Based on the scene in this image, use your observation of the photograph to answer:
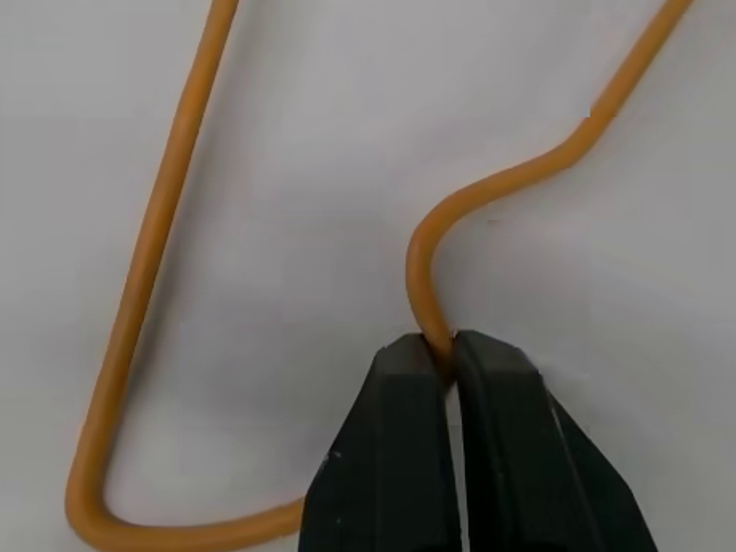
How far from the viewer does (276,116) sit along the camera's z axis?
0.11 m

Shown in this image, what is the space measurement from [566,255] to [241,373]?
5.7cm

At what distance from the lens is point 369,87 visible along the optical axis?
0.366 ft

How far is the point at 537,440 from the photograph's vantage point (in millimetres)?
68

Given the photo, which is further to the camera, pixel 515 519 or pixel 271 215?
pixel 271 215

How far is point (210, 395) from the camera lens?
0.10 meters

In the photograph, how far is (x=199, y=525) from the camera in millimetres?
92

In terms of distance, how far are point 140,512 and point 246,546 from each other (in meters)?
0.02

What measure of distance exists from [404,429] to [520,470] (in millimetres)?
13

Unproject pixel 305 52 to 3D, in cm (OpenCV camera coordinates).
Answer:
(-1.1, -3.9, 11.2)

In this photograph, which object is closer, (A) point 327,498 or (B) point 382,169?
(A) point 327,498

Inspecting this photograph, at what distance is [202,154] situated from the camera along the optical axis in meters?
0.11

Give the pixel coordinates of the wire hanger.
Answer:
[175, 185]

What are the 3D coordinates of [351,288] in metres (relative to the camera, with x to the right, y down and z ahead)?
(-0.003, 0.002, 0.105)

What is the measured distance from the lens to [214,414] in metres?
0.10

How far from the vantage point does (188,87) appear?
0.11 m

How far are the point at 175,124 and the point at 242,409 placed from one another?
4.8 cm
